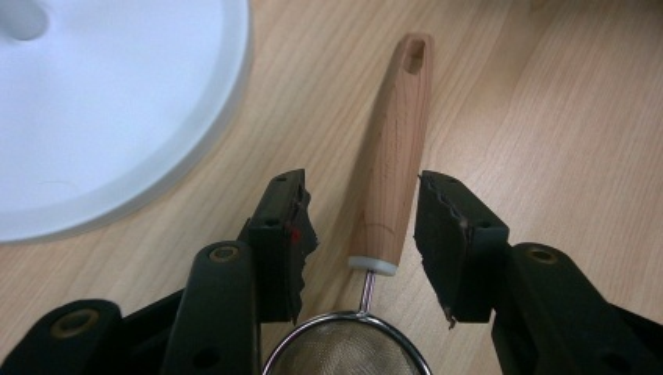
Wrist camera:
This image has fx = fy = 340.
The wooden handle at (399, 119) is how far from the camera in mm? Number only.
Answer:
150
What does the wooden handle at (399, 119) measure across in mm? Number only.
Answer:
19
